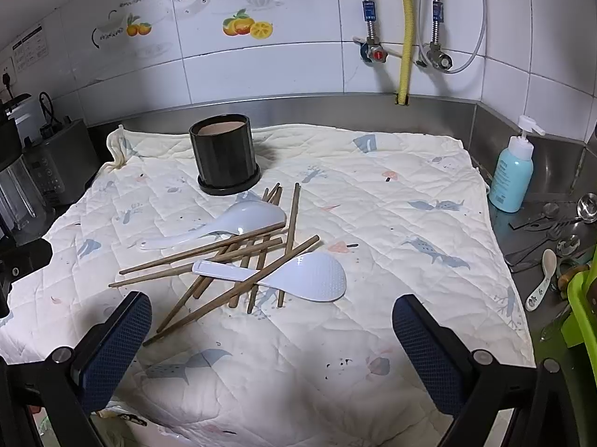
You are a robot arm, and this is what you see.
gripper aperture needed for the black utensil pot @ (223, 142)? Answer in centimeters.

9.7cm

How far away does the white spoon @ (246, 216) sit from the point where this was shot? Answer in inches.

16.1in

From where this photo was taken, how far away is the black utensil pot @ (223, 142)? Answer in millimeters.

432mm

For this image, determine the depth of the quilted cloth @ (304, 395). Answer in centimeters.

20.8cm

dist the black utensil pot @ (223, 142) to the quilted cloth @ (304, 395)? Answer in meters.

0.361m

